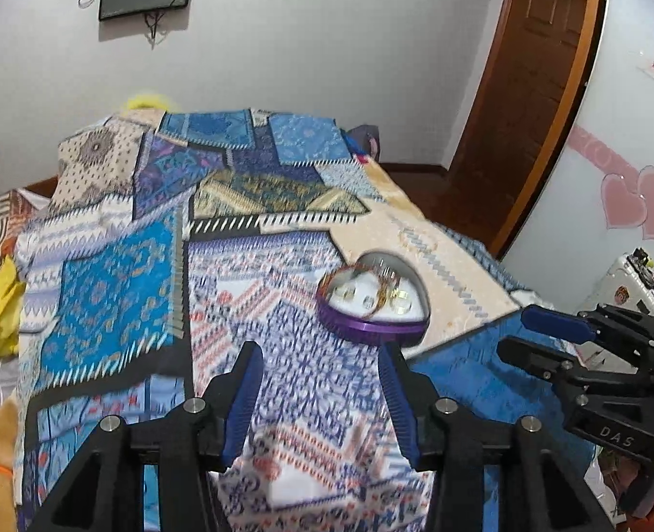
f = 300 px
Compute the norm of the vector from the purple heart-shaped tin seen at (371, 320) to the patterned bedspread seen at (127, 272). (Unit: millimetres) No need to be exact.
approximately 255 millimeters
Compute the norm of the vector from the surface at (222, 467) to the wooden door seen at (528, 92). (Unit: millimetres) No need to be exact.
approximately 2104 millimeters
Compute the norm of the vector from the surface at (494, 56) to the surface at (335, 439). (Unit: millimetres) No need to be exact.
approximately 2303 millimeters
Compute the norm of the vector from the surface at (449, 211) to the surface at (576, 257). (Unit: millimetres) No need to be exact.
approximately 1062 millimeters
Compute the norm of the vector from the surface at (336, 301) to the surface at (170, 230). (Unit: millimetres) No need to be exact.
approximately 202 millimeters
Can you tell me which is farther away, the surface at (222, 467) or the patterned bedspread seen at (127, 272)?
the patterned bedspread seen at (127, 272)
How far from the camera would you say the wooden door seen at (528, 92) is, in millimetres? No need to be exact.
approximately 1288 millimeters
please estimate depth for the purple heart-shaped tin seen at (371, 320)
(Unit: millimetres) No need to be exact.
approximately 227 millimeters
